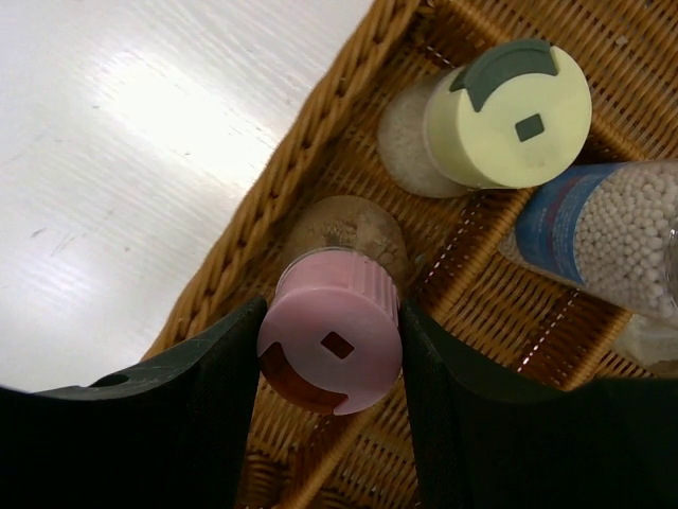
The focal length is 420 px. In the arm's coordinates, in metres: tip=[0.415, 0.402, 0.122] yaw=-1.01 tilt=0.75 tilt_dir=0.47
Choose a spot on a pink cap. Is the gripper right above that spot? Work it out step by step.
Pink cap: pixel (333, 313)
Spot straight below the gripper: (332, 304)
Gap right in the picture ≈ -0.001 m
Gap up in the picture ≈ 0.003 m
Picture right, in the arm's axes = (cos(yaw), sin(yaw)) = (cos(-1.01), sin(-1.01)) = (0.532, -0.847)
Picture up, in the arm's axes = (-sin(yaw), cos(yaw)) = (0.847, 0.532)
Move = gap right × picture right + gap up × picture up = -0.001 × (0.532, -0.847) + 0.003 × (0.847, 0.532) = (0.002, 0.002) m
Goal = tip + move = (0.415, 0.402) + (0.002, 0.002) = (0.417, 0.404) m
Distance to move = √(0.002² + 0.002²) = 0.003 m
Lined up (within 0.02 m)? 0.003 < 0.02, so yes
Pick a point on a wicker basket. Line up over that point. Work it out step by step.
Wicker basket: pixel (547, 331)
Spot straight below the gripper: (332, 304)
Gap right in the picture ≈ 0.135 m
Gap up in the picture ≈ -0.044 m
Picture right, in the arm's axes = (cos(yaw), sin(yaw)) = (cos(-1.01), sin(-1.01)) = (0.532, -0.847)
Picture up, in the arm's axes = (-sin(yaw), cos(yaw)) = (0.847, 0.532)
Move = gap right × picture right + gap up × picture up = 0.135 × (0.532, -0.847) + (-0.044) × (0.847, 0.532) = (0.035, -0.138) m
Goal = tip + move = (0.415, 0.402) + (0.035, -0.138) = (0.450, 0.264) m
Distance to move = √(0.035² + (-0.138)²) = 0.142 m
Lined up before moving (within 0.02 m)? 0.142 ≥ 0.02, so no
